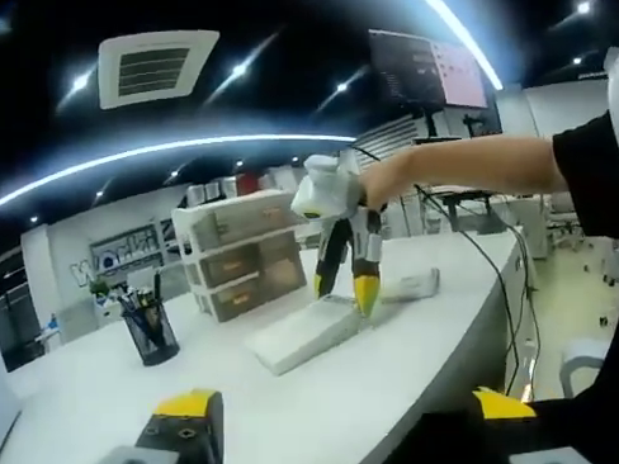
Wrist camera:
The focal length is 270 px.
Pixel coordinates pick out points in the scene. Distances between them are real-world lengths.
Distance, point [506, 84] to point [137, 156]? Tell me briefly.

Looks like 21.2 ft.

Distance, point [245, 261] to point [544, 363]? Tell me briefly.

Looks like 4.5 ft.

Distance, point [118, 236] to point [357, 62]? Tell me briefly.

Looks like 16.4 ft.

How far into the scene is point [118, 236], counting from the camera? Tell me briefly.

14.0 ft or so.

